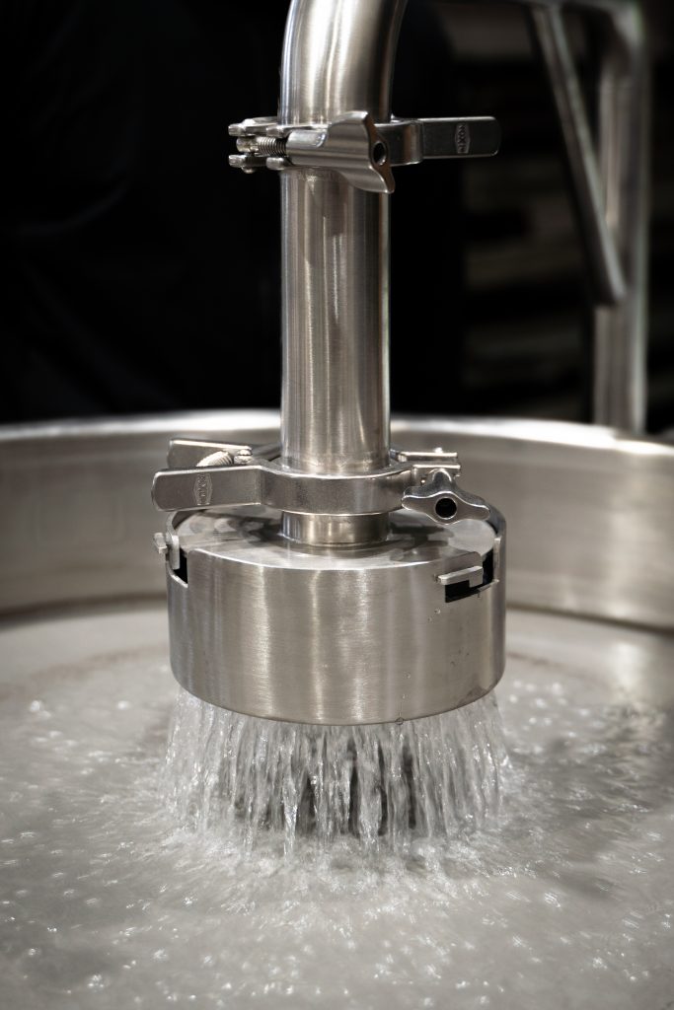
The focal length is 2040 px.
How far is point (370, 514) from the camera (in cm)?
99.1
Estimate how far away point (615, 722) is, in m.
1.220
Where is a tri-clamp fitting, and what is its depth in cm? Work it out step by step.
Position in the image: (361, 144)
Opposite edges: (229, 157), (498, 140)
Span in pixels = √((498 - 229)² + (157 - 140)²) = 270 px
Physical span ≈ 12.5 cm
Depth = focal length × physical span / span in pixels = 2040 × 12.5 / 270 = 94.4 cm
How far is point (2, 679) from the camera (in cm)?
128.2
